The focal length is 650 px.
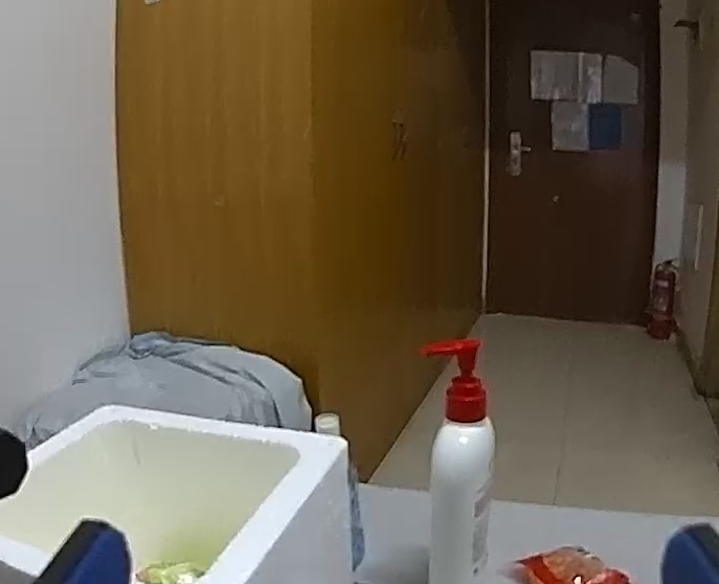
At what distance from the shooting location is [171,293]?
5.556 ft

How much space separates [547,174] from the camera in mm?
3698

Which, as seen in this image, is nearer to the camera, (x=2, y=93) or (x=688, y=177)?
(x=2, y=93)

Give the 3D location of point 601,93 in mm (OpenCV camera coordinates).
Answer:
(1410, -1197, 3486)

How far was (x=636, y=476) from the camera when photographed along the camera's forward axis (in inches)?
78.22

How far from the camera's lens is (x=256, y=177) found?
60.13 inches

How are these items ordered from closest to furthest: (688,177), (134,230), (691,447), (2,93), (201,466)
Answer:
(201,466)
(2,93)
(134,230)
(691,447)
(688,177)

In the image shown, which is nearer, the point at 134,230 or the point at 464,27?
the point at 134,230

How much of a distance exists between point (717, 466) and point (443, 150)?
172.6 centimetres

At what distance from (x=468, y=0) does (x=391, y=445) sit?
91.34 inches

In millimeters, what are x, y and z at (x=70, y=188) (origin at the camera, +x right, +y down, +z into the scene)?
(-730, -269, 1495)

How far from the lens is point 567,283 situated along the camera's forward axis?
3791mm

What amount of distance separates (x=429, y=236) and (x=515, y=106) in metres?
1.552

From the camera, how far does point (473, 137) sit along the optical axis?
11.147 ft

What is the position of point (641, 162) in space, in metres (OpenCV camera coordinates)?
(1.649, -0.789, 3.489)

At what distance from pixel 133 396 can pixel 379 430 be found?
37.54 inches

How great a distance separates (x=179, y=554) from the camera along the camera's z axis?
0.399m

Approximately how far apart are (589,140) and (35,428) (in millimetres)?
3317

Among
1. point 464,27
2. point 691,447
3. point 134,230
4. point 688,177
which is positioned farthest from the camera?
point 688,177

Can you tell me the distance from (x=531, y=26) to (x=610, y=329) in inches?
74.33

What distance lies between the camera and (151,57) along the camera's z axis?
1555 mm

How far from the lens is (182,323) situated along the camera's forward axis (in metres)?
1.704
